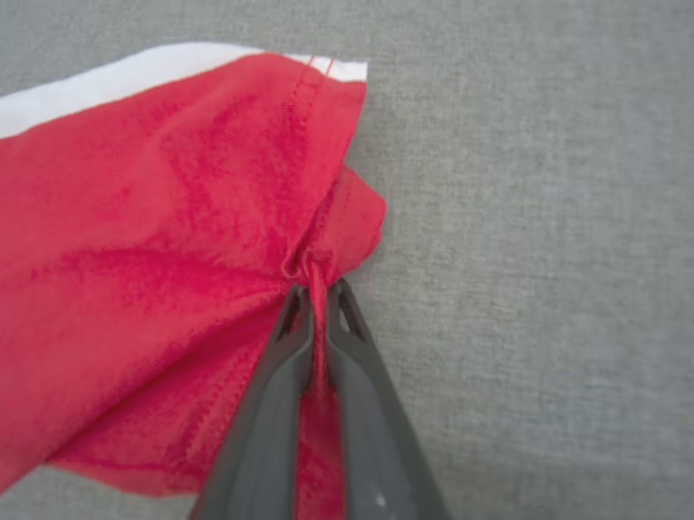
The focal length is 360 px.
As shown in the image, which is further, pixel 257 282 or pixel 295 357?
pixel 257 282

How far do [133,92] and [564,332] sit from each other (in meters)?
0.169

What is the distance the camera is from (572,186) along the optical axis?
11.1 centimetres

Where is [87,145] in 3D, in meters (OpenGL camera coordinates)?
(-0.099, 0.044, -0.124)

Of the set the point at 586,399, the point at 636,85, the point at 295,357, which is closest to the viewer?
the point at 295,357

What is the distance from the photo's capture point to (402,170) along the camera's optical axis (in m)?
0.117

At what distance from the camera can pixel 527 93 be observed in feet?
0.394

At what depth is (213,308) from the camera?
0.333 feet

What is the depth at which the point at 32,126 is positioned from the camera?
13.3 cm

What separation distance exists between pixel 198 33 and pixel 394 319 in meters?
0.139

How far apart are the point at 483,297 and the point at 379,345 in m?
0.032

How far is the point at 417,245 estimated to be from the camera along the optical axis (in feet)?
0.361

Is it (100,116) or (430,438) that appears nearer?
(430,438)

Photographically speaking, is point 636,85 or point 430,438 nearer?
point 430,438

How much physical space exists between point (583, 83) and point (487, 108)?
3.0 cm

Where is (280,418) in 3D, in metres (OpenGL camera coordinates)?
(-0.012, -0.028, -0.062)

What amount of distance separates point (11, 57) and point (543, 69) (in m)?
0.234

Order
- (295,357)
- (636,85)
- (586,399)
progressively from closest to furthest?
(295,357) → (586,399) → (636,85)

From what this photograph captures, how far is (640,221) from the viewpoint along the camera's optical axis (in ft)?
0.351

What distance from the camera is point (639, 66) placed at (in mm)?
120

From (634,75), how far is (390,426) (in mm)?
133

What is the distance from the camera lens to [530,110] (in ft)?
0.389

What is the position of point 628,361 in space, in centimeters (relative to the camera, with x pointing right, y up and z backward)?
(7.2, -2.6, -9.9)
